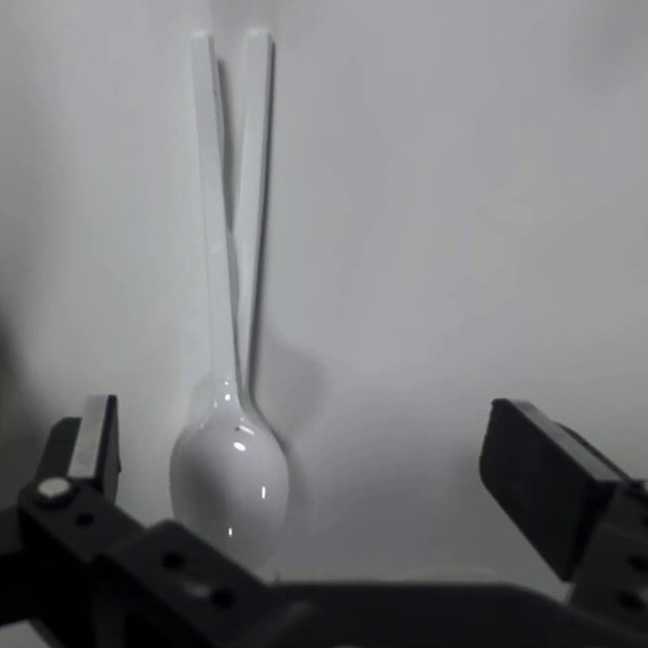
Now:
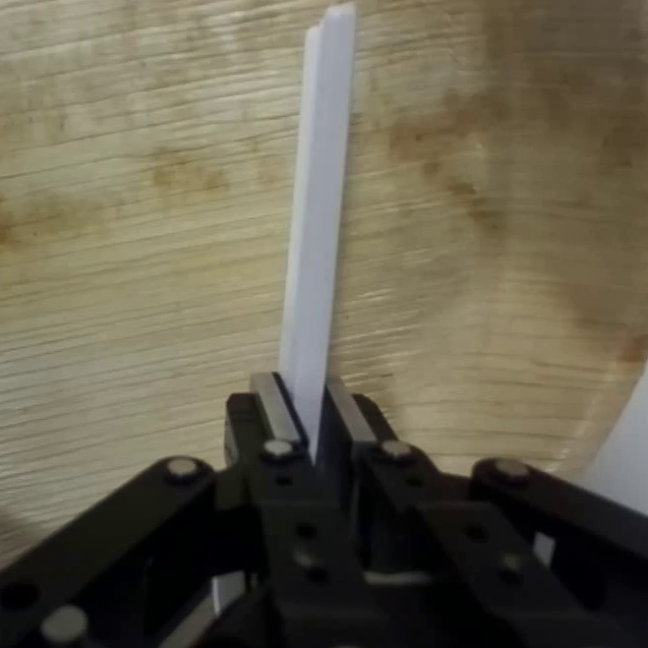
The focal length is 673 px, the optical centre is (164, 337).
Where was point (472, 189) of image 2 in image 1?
out of view
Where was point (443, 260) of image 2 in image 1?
out of view
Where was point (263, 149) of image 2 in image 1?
out of view
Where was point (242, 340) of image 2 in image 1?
out of view
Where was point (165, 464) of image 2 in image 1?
on the gripper
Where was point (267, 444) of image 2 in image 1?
on the gripper
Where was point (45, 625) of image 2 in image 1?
on the gripper
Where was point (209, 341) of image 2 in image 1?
out of view
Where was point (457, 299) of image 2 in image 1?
out of view
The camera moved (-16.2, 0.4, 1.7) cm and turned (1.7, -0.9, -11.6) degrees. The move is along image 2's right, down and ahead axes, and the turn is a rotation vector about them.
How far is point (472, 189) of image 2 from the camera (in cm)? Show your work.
In image 1: out of view, so can't triangulate
Depth by eye ≈ 15.1 cm
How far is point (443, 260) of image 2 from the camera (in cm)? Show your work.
In image 1: out of view, so can't triangulate
Depth by eye ≈ 16.0 cm
